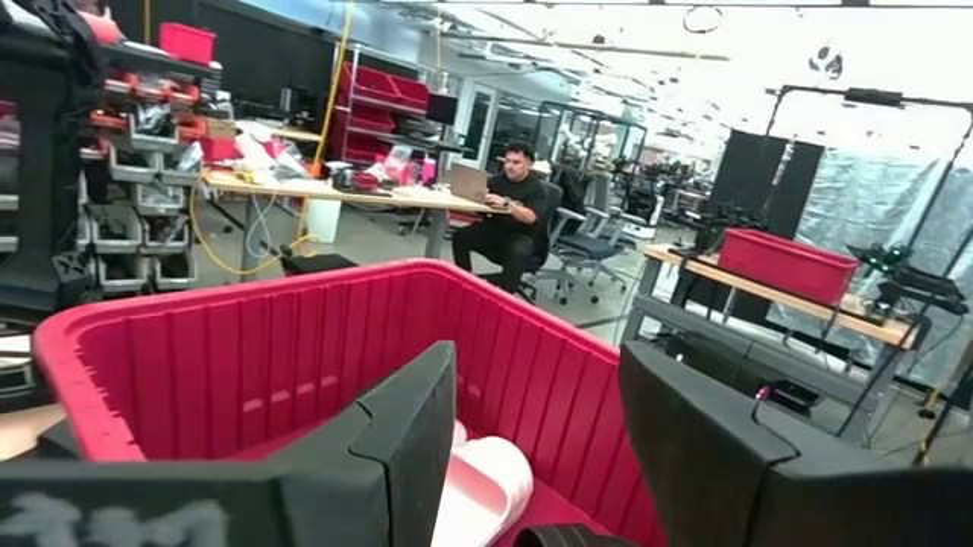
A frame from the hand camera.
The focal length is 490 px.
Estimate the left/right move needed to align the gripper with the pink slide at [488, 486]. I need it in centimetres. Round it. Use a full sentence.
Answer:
Lining my fingers up with the pink slide at [488, 486] takes a sideways move of 1cm left.
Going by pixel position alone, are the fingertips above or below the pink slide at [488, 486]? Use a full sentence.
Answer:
In the photo, the fingertips are above the pink slide at [488, 486].
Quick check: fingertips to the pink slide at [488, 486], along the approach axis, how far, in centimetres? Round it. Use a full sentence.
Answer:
The axial distance from the jaws to the pink slide at [488, 486] is 30cm.
